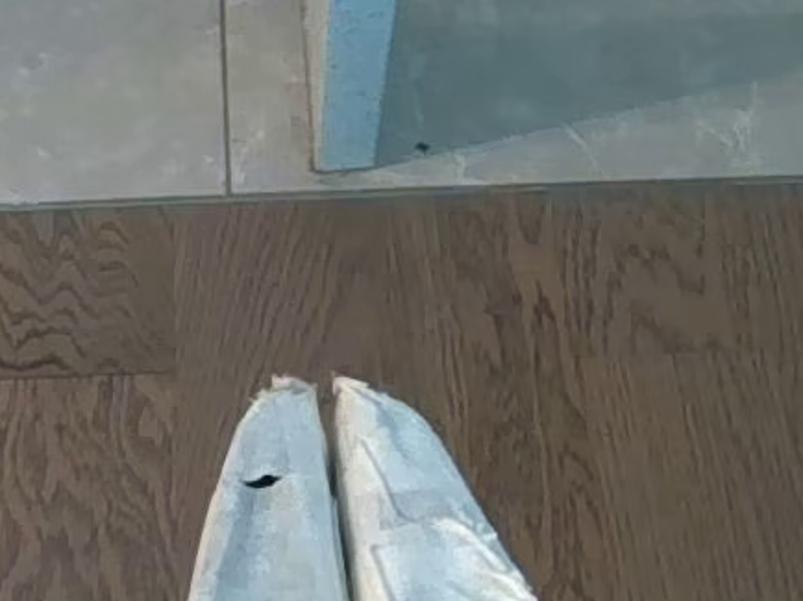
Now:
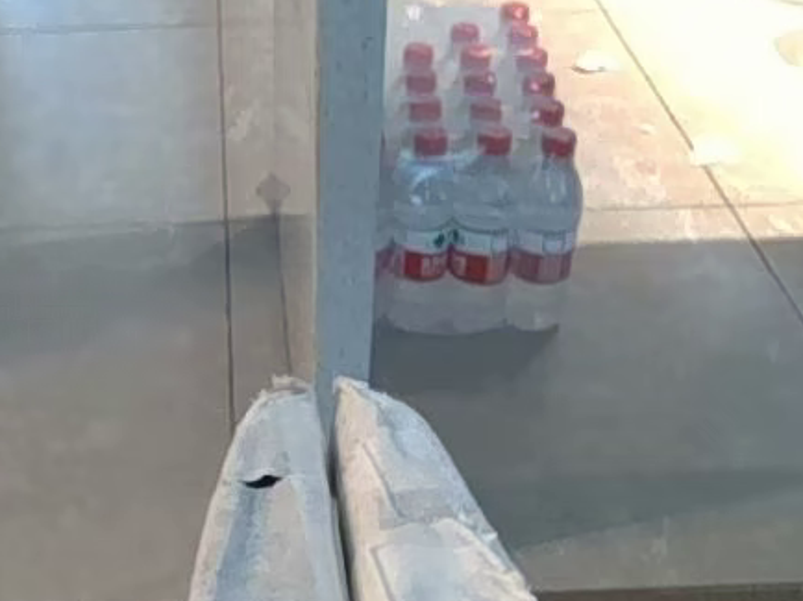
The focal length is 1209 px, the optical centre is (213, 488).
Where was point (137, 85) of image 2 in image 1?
out of view
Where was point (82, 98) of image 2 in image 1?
out of view
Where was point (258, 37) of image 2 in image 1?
out of view
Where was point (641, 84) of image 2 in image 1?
out of view
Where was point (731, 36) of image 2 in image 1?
out of view
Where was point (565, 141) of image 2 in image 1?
out of view
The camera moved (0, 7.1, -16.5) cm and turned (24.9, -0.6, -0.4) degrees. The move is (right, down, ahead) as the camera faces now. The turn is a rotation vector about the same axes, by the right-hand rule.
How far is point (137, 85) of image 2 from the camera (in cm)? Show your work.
In image 1: out of view, so can't triangulate
Estimated depth ≈ 175.7 cm
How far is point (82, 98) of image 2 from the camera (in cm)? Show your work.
In image 1: out of view, so can't triangulate
Estimated depth ≈ 173.2 cm
